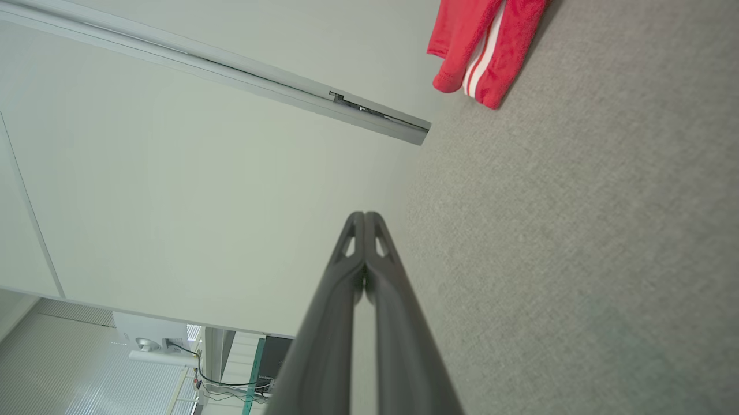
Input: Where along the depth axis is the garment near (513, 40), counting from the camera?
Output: about 21.3 cm
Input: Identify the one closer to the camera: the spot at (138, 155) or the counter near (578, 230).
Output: the counter near (578, 230)
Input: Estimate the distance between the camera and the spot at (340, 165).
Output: about 75.9 cm
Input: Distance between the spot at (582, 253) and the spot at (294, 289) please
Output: about 102.9 cm
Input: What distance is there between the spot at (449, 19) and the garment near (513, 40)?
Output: about 11.6 cm
